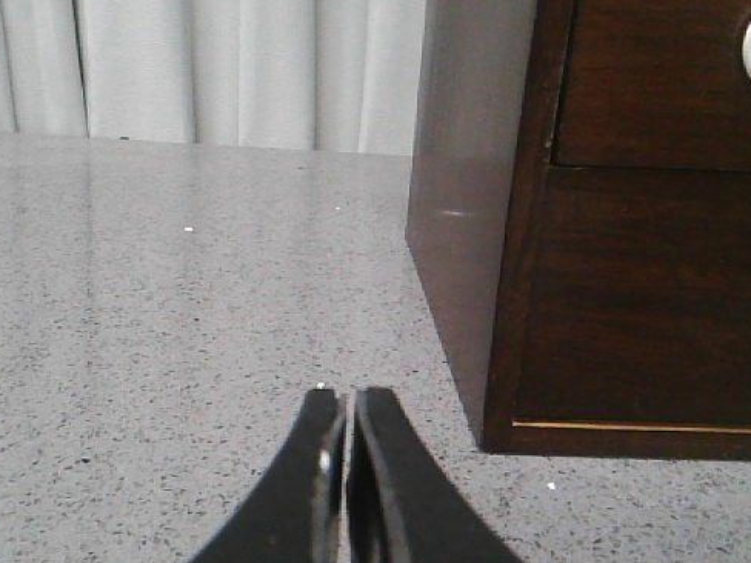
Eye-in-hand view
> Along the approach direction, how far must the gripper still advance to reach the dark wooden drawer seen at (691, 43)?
6.2 in
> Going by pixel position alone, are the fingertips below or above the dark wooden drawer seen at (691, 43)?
below
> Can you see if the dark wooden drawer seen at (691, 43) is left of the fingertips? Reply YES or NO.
NO
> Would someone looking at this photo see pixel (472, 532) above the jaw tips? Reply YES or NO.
NO
